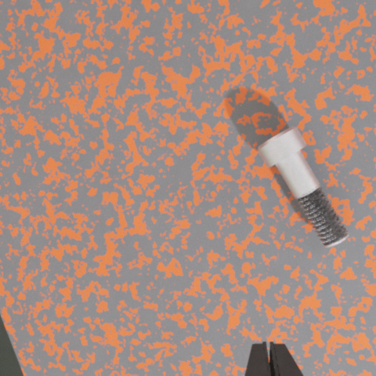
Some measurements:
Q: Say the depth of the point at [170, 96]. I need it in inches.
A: 9.3 in.
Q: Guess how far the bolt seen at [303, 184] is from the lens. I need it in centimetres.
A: 20.0 cm.
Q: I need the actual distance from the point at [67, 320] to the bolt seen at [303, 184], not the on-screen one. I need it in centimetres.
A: 19.0 cm.
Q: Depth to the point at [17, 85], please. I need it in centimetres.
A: 26.6 cm.
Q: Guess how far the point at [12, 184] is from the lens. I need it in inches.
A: 10.9 in.
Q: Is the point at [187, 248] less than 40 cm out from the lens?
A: Yes.
